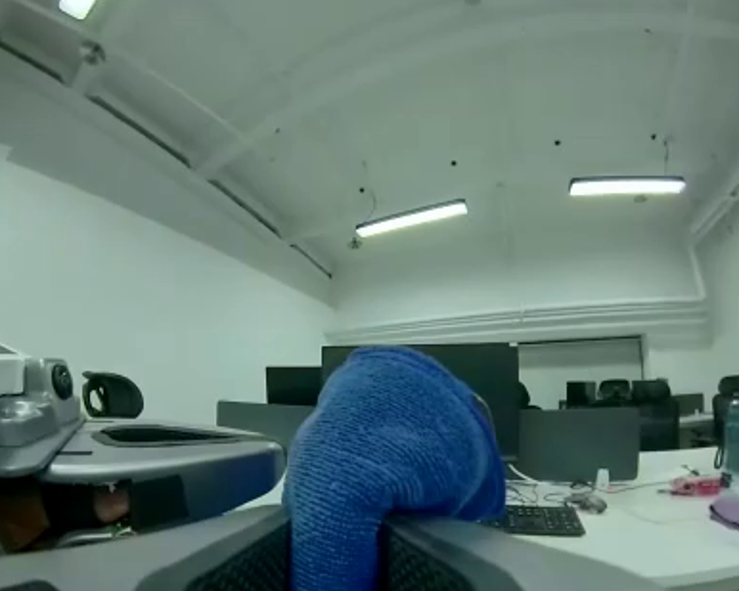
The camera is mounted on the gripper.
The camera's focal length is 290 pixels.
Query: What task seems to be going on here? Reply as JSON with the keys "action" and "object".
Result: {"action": "holding or moving with a gripper", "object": "blue cloth"}
Query: how far is the surface at (x=236, y=349) from the surface at (x=358, y=519) in real life
Use cm. Reply in plain English.
Result: Around 315 cm, point to point.
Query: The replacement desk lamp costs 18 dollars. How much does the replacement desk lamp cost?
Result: 18 dollars
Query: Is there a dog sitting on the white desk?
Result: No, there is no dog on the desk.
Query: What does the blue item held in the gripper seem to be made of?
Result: It seems to be made of a soft, ribbed fabric.
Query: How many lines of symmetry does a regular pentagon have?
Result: A regular pentagon has five lines of symmetry.
